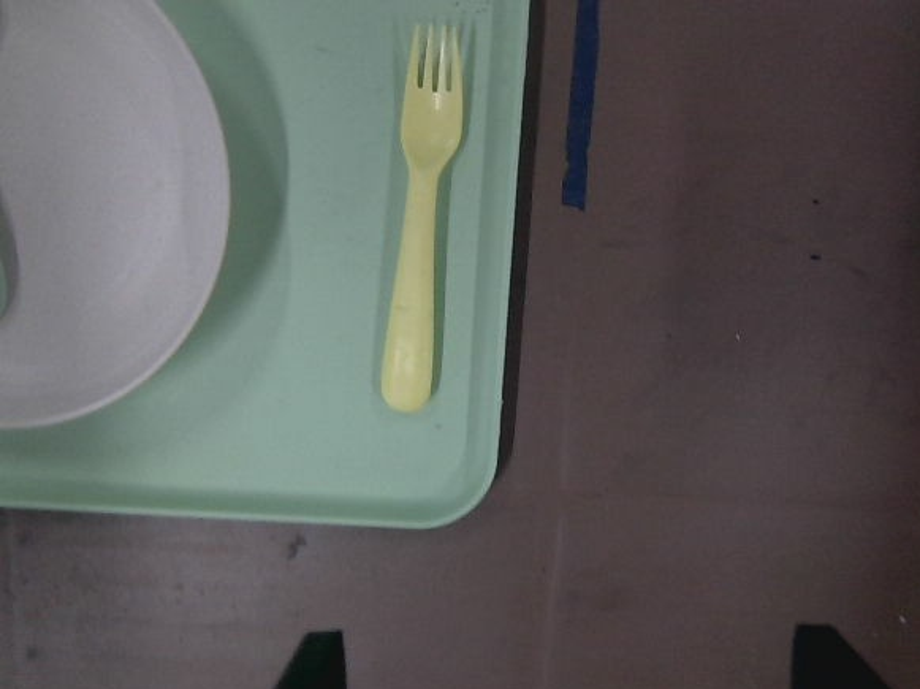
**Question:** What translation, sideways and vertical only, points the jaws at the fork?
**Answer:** left by 4.4 cm / up by 16.1 cm

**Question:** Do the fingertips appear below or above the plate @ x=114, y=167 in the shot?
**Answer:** below

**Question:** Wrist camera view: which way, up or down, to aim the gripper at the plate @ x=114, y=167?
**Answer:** up

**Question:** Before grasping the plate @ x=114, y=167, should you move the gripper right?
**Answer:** no

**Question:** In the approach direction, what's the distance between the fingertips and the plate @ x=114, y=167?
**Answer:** 16.4 cm

